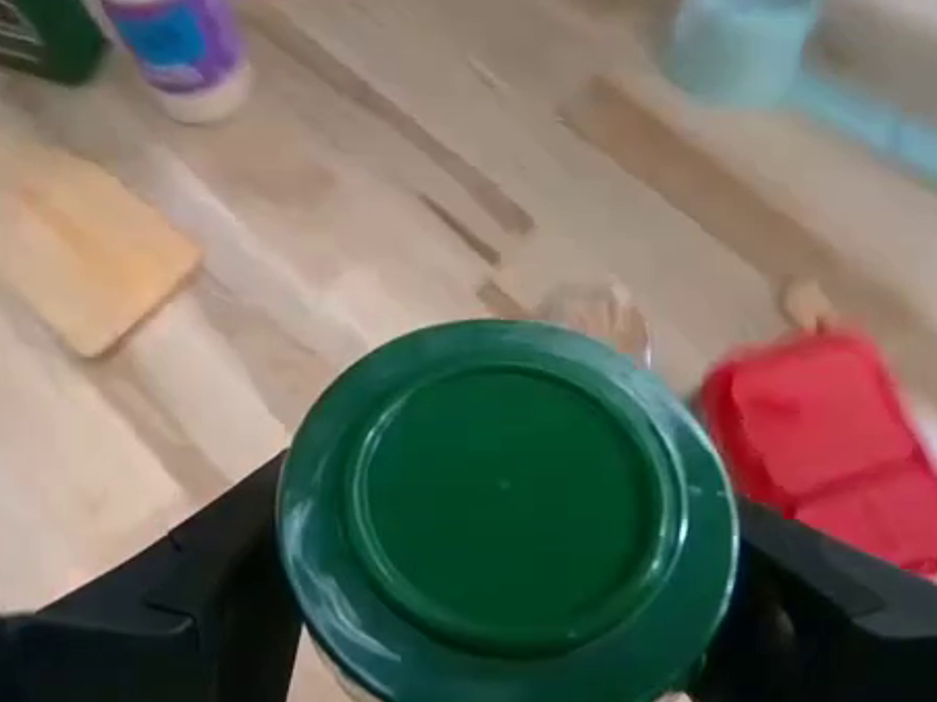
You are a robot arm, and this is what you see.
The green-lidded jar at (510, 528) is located 0.043 m from the end effector's fingertips.
